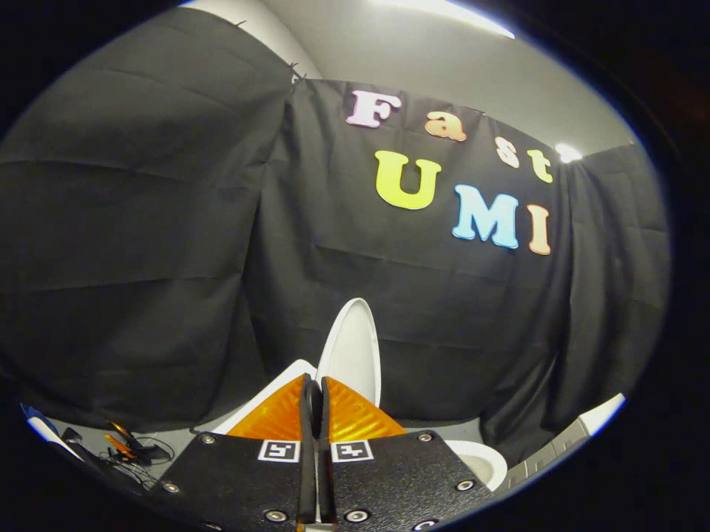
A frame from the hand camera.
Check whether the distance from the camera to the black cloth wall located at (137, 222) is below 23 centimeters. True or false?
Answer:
false
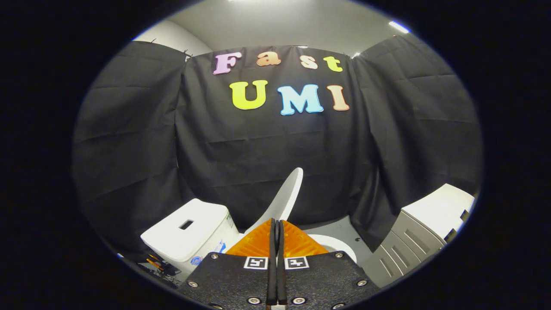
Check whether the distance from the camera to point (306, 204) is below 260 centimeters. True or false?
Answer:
true
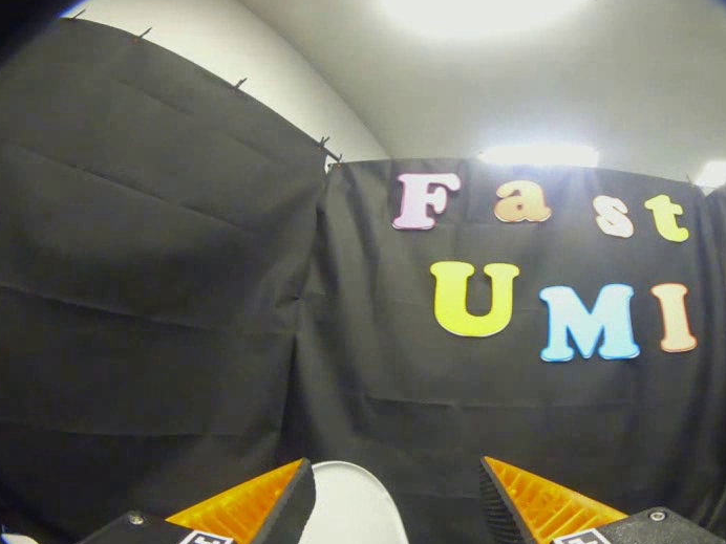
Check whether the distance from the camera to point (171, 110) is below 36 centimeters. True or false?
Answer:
false
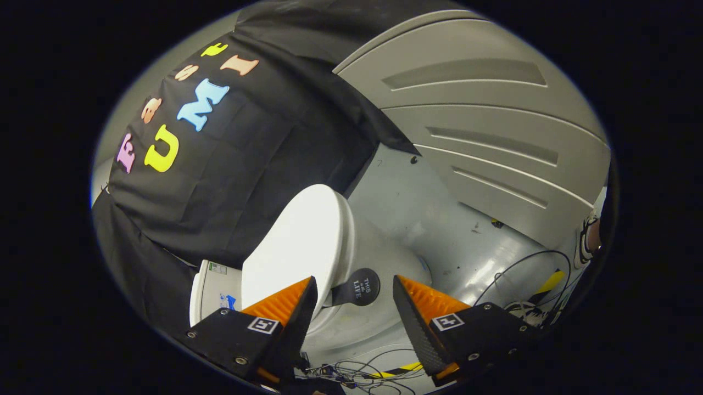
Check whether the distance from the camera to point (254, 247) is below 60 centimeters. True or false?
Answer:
false
